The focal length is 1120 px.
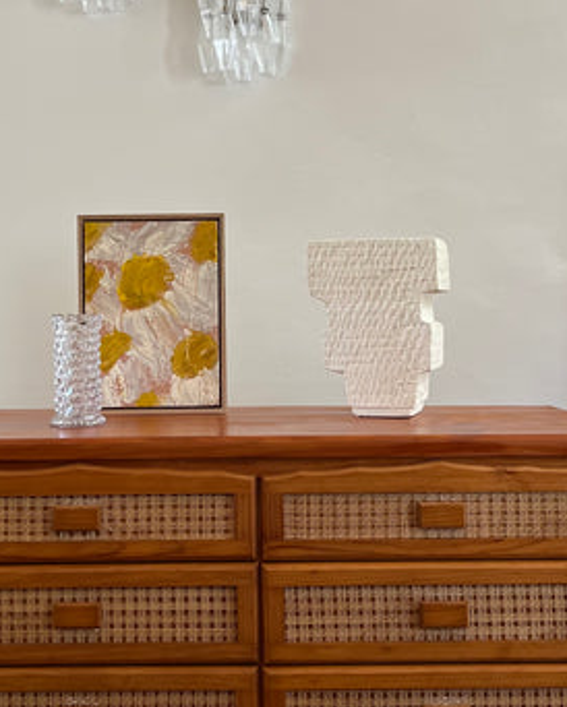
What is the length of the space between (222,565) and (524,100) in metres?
1.59

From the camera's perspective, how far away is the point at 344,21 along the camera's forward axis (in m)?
2.94

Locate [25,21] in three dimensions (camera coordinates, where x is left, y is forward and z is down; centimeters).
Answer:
(69, 293, -89)

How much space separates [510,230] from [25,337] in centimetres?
131

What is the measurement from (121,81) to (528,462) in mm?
1550

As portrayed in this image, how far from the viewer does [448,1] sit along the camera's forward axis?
9.66ft

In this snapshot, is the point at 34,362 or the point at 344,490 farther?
the point at 34,362

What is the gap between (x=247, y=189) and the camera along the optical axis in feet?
9.69

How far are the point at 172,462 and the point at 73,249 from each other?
1113 millimetres

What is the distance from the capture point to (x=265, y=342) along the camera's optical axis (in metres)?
2.98

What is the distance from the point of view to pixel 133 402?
2.47 m

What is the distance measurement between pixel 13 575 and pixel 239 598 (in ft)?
1.32

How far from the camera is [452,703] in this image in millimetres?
2028

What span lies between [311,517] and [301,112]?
1.30 m

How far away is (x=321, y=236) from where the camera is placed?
296cm

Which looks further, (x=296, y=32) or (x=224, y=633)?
(x=296, y=32)

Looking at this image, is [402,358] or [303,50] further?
[303,50]

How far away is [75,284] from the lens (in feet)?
9.86

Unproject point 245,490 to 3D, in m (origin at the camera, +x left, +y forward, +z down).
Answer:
(0.07, 2.02, 0.24)

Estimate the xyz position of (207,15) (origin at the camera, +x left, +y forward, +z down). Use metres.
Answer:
(0.20, 2.87, -0.88)

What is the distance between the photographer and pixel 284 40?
2921 millimetres
